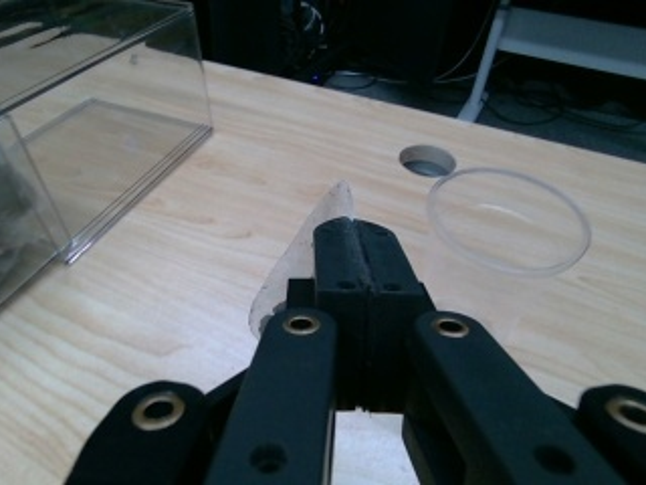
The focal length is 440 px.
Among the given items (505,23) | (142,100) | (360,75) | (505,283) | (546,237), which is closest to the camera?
(505,283)

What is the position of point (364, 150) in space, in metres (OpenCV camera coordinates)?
(0.037, -0.083, 0.398)

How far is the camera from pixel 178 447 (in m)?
0.052

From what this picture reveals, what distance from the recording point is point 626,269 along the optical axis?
0.995 ft

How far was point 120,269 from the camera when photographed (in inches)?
11.36

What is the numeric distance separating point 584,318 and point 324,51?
172.7cm

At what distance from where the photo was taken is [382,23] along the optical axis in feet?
5.286

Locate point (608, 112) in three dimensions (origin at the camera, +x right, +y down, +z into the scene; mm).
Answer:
(1153, -526, 1782)

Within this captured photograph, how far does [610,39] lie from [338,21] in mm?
970

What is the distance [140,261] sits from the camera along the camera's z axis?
295mm

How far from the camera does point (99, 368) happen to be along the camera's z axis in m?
0.238

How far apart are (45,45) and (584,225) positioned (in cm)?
43.3

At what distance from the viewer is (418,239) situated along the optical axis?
318 mm

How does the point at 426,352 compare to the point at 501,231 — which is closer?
the point at 426,352

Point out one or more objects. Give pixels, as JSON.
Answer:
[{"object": "thin clear sachet", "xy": [307, 251]}, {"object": "clear round lid", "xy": [505, 219]}]

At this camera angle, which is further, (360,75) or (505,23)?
(360,75)

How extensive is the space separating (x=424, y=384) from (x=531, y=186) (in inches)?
6.83

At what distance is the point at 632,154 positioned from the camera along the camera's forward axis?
158.0cm
